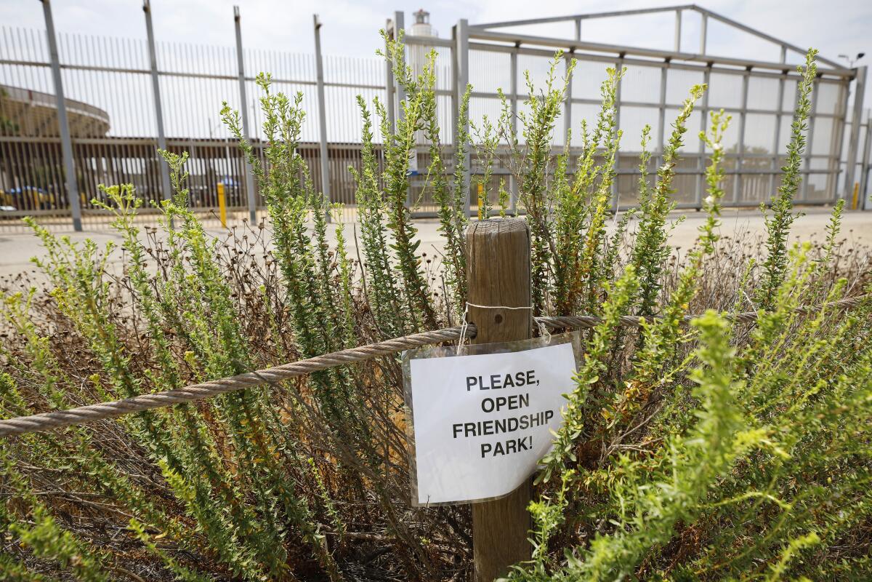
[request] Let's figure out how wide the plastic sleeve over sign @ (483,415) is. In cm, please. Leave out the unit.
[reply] 26.6
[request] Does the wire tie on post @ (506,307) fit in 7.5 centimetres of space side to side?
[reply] no
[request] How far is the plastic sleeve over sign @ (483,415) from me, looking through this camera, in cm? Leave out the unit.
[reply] 95.5
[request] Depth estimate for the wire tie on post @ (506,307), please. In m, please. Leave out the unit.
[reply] 0.960
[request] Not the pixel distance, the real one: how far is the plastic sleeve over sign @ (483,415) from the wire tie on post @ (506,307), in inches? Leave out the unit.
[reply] 6.9
